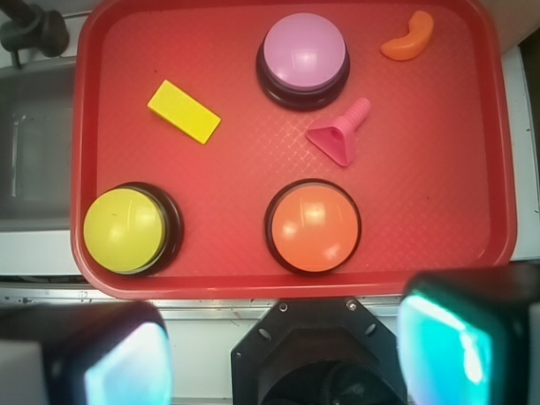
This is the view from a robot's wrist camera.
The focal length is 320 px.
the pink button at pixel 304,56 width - 0.072 m
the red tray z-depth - 0.288 m
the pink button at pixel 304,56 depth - 0.262 m
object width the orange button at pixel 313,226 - 0.078 m
